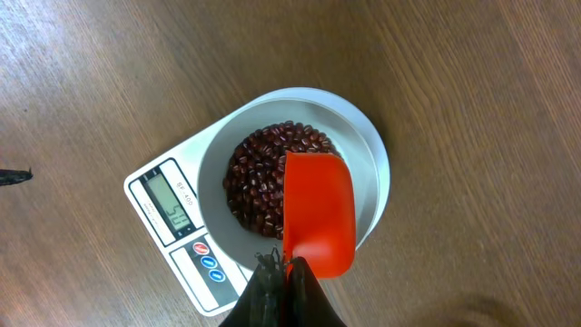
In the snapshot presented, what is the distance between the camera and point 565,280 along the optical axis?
0.915ft

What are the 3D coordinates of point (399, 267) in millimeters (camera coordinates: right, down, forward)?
(108, 101, 282)

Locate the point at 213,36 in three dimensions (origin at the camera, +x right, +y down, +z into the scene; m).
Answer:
(-0.068, -0.116, 0.270)

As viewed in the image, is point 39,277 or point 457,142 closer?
point 457,142

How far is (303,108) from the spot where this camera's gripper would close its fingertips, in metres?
0.13

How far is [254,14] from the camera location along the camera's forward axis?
267 mm

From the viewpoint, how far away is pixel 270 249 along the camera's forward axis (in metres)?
0.23

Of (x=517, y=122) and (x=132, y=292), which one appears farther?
(x=132, y=292)

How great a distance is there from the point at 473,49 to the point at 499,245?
0.18 metres

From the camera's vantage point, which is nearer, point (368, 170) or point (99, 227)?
point (368, 170)

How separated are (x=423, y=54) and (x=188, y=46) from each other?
21.5cm

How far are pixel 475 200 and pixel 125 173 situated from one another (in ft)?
1.10

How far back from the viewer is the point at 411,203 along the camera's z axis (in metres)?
0.28

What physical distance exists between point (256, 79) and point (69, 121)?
18.6 cm

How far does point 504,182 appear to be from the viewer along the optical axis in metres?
0.27

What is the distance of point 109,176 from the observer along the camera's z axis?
0.935ft

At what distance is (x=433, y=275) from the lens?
11.10 inches

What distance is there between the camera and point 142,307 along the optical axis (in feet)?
0.97

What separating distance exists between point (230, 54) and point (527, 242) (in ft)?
1.09

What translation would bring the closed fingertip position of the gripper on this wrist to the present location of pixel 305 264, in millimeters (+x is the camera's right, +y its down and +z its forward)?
(5, -6, -10)

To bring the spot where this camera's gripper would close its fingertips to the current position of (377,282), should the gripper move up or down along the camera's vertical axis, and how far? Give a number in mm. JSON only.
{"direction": "down", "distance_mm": 81}

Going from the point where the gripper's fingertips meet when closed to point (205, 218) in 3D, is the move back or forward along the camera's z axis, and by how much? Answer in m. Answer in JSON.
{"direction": "forward", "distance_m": 0.104}

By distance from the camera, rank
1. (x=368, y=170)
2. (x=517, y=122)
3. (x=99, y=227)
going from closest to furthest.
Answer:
(x=368, y=170), (x=517, y=122), (x=99, y=227)

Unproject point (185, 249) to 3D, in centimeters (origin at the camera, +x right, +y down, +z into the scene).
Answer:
(-9.4, 8.0, 27.1)

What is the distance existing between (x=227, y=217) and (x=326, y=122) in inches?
4.02

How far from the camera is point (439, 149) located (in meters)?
0.27

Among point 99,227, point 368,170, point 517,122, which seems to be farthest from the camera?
point 99,227
